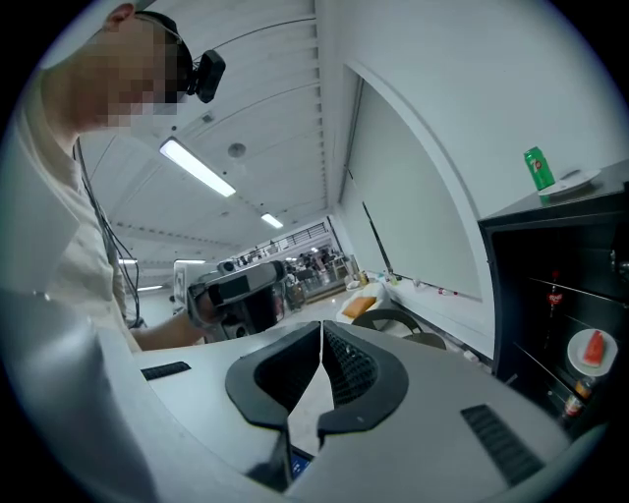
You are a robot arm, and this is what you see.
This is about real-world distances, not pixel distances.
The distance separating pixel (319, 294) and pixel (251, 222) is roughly 9.8 feet.
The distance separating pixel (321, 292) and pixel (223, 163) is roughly 13.7 feet.
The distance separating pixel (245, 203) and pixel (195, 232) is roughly 5.2 feet.
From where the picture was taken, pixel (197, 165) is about 3.8 feet away.
